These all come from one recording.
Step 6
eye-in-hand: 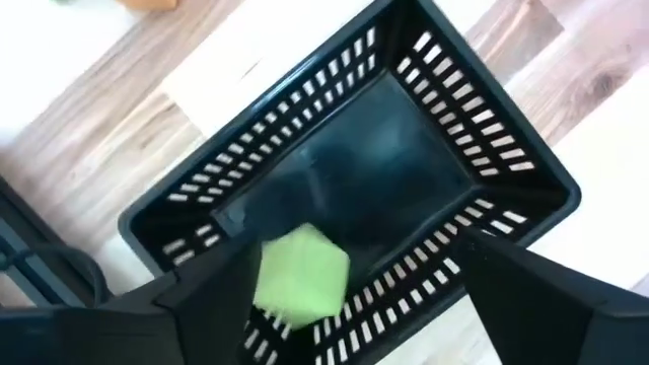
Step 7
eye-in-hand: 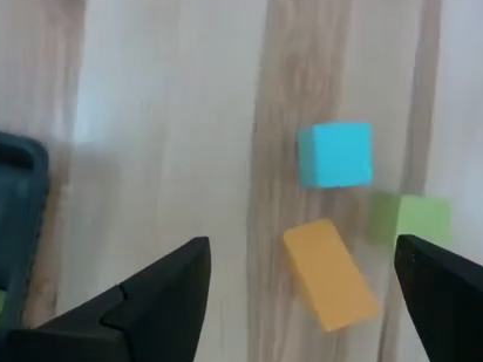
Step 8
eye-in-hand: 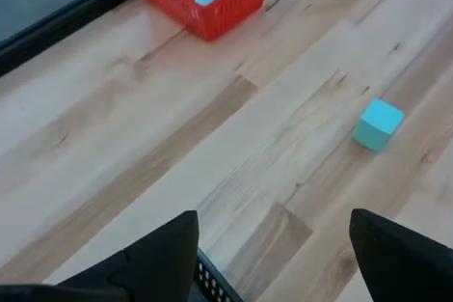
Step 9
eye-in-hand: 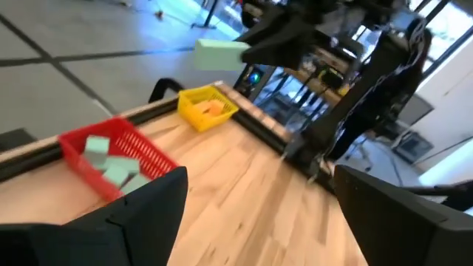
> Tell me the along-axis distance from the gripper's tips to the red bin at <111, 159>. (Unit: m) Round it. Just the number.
0.27
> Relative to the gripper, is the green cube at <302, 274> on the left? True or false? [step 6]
True.
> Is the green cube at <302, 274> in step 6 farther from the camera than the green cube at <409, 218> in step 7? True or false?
False.
